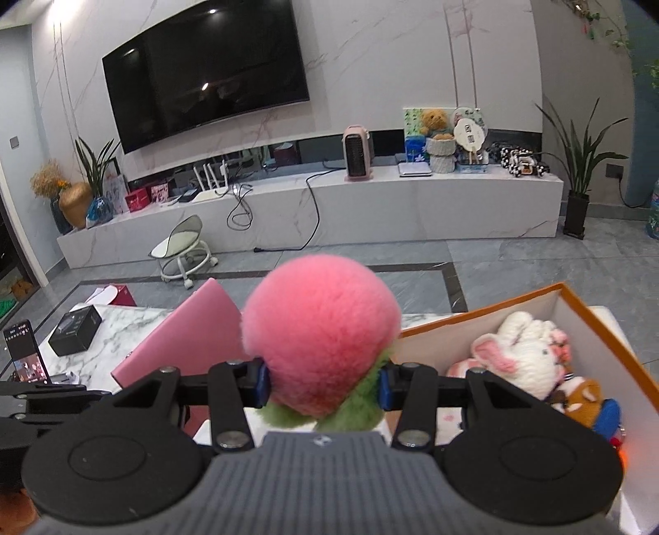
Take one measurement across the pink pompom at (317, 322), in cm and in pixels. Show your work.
True size ≈ 5.5 cm
Endpoints: (271, 379), (364, 267)
Apparent size = sqrt((364 - 271)^2 + (379 - 267)^2) = 146 px
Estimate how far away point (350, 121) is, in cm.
138.8
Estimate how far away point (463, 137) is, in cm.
122.6
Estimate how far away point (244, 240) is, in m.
1.558
